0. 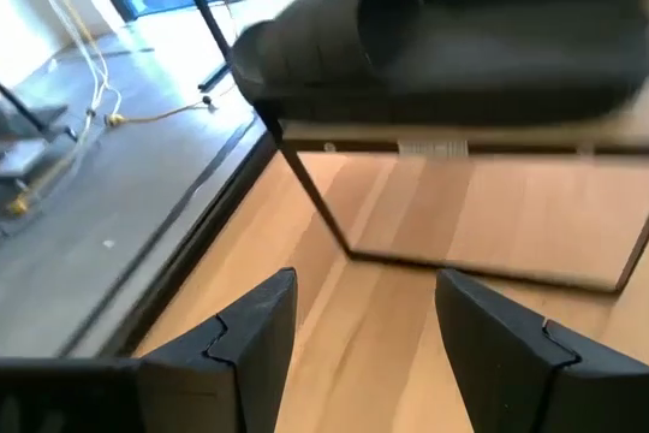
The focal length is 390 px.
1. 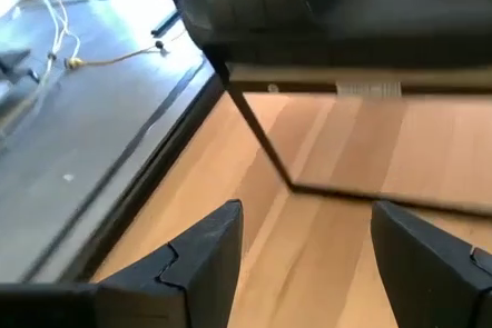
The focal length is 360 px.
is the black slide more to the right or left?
Right
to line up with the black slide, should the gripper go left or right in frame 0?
Right
